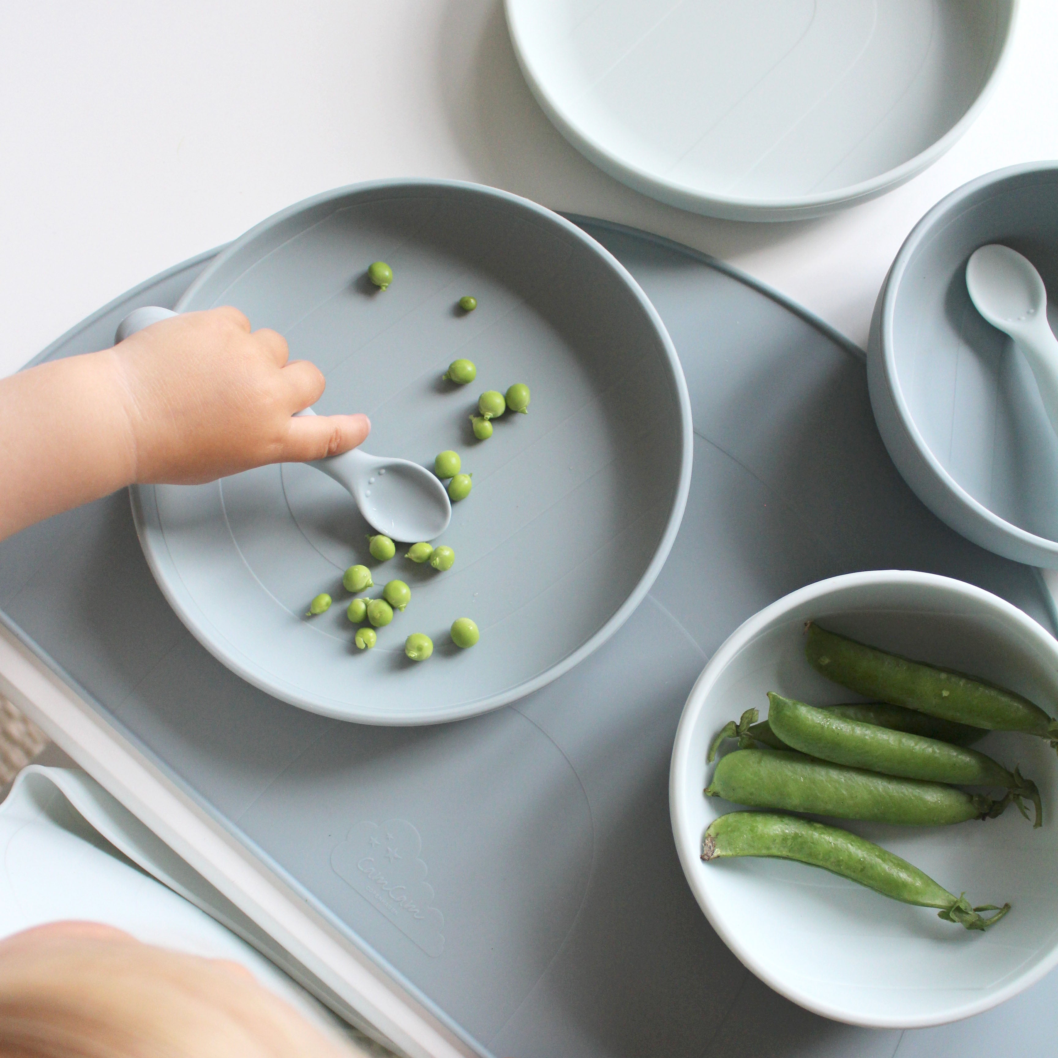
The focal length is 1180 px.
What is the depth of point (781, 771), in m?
0.356
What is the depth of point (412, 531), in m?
0.378
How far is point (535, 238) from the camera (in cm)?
38.0
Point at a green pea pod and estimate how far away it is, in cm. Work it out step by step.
Position in the image: (839, 860)
Edges: (714, 820), (1004, 913)
Size in the image = sqrt((1004 - 714)^2 + (913 - 820)^2) = 305 px
Actual size ≈ 9.1 cm
Distance from the camera = focal length * actual size / size in the image = 1180 * 9.1 / 305 = 35.2 cm
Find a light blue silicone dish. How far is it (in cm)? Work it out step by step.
Position in the image: (527, 477)
Edges: (311, 706), (557, 215)
Size in the image = sqrt((557 - 311)^2 + (706 - 215)^2) = 549 px
Actual size ≈ 17.7 cm
Distance from the camera = focal length * actual size / size in the image = 1180 * 17.7 / 549 = 38.0 cm
